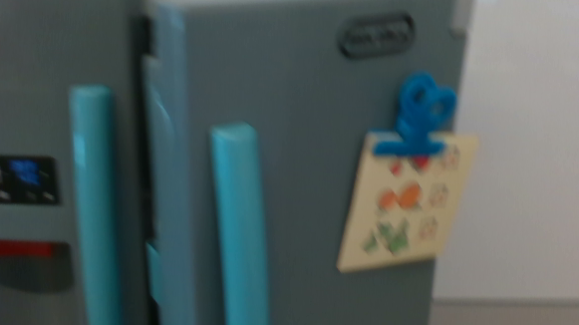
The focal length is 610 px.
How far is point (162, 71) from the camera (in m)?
0.25
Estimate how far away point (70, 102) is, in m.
0.31
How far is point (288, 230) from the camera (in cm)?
29.6
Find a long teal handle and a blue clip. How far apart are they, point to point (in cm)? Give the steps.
Long teal handle: pixel (91, 101), depth ~ 30.1 cm
Blue clip: pixel (427, 104), depth ~ 30.5 cm
Difference across the image ~ 16.6 cm
Depth difference = 30.5 - 30.1 = 0.4 cm
Straight-line distance = sqrt(difference across the image**2 + depth difference**2) = sqrt(16.6**2 + 0.4**2) = 16.6 cm
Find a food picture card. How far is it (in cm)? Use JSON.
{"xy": [405, 201], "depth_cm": 32.8}
